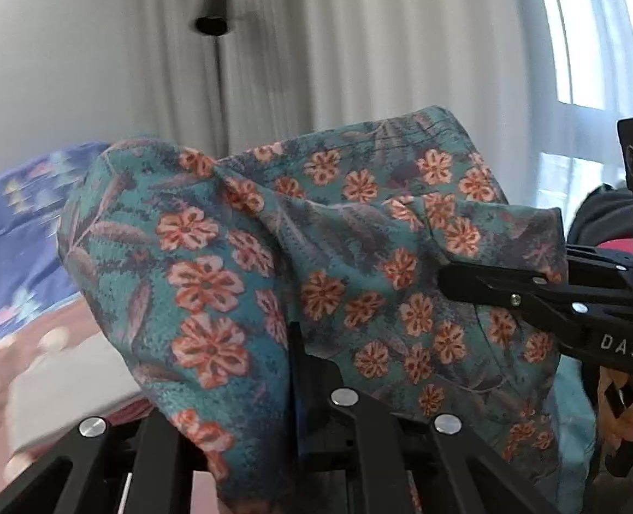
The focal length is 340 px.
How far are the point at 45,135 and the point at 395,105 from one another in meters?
1.29

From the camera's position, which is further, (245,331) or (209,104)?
(209,104)

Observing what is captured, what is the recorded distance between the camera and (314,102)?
3.330 feet

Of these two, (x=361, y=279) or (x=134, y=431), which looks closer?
(x=134, y=431)

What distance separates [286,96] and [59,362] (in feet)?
3.15

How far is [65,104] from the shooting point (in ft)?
3.25

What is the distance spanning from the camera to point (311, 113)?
1.03 metres

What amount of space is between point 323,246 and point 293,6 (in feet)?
3.52

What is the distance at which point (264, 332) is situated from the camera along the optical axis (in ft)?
0.29

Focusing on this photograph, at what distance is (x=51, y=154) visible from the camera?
0.87 metres

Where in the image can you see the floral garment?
(274,249)

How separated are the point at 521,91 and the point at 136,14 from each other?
1623mm

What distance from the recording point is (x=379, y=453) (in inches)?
2.50

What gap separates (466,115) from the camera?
840 mm

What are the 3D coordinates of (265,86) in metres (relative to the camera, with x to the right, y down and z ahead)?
(-0.155, -0.567, 1.013)

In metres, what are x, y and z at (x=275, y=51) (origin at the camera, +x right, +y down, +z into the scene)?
(-0.112, -0.658, 0.934)

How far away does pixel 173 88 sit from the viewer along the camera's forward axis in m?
1.22

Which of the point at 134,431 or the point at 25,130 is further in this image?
the point at 25,130
